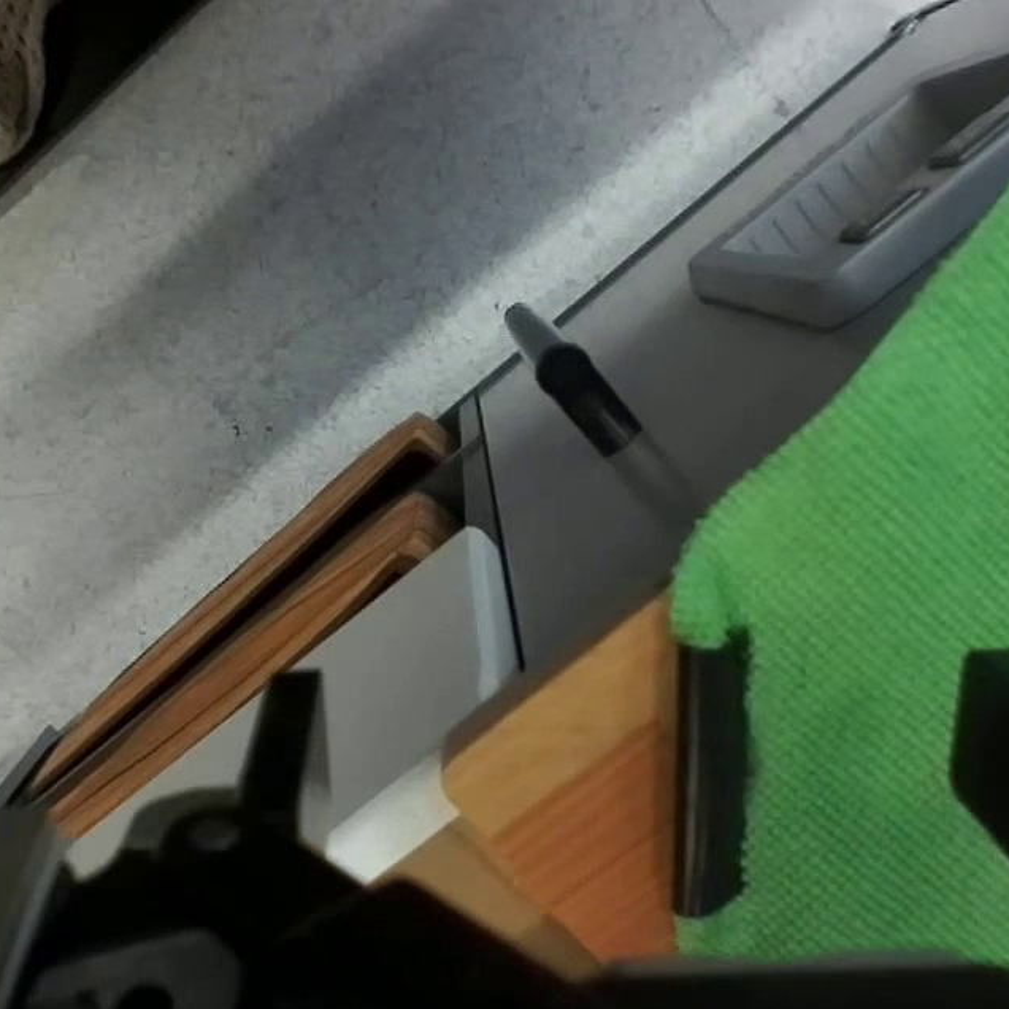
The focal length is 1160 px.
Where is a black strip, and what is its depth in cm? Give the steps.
Location: (711, 778)
Endpoints: (711, 915), (715, 650)
Size in pixels = sqrt((715 - 711)^2 + (915 - 650)^2) = 265 px
Real size: about 4.7 cm
Distance from the camera = focal length * real size / size in pixels = 1160 * 4.7 / 265 = 20.6 cm
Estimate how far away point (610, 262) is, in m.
0.741
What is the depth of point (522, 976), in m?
0.086
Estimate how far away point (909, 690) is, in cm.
19.6
